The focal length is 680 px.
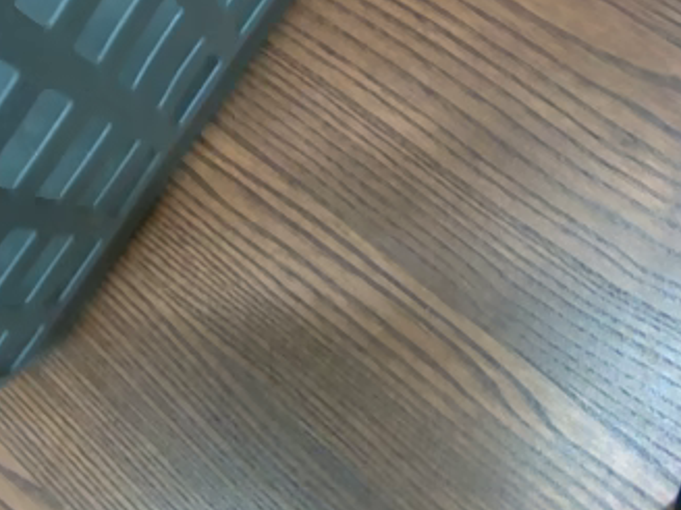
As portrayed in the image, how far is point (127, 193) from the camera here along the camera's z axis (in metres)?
0.22

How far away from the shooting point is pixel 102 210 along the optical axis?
8.44 inches

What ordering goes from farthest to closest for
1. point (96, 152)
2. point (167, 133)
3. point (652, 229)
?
point (652, 229)
point (167, 133)
point (96, 152)

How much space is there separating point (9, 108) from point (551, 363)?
0.634 feet

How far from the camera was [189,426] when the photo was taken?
262 mm

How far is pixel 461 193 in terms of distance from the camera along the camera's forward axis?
257 millimetres

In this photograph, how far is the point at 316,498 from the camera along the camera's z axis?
252mm

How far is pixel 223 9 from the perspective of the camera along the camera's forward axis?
0.20 m

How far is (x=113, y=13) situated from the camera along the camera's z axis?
0.546 ft

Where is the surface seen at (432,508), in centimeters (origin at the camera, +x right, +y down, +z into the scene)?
(3.3, 9.3, 24.6)

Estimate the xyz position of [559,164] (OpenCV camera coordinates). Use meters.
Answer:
(0.080, -0.033, 0.253)

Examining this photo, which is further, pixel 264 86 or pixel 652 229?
pixel 264 86

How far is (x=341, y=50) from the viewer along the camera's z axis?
0.27 metres

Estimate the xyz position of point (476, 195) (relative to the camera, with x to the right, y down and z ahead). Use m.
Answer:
(0.050, -0.022, 0.256)

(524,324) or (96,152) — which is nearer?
(96,152)

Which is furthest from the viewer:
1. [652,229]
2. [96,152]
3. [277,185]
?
[277,185]

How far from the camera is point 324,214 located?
10.36 inches

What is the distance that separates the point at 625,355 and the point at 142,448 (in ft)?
0.61

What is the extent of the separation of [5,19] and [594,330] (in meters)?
0.21

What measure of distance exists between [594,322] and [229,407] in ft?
0.46

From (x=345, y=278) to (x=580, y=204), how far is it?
0.09 meters

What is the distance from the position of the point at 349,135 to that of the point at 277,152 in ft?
0.10

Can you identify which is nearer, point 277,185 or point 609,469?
point 609,469
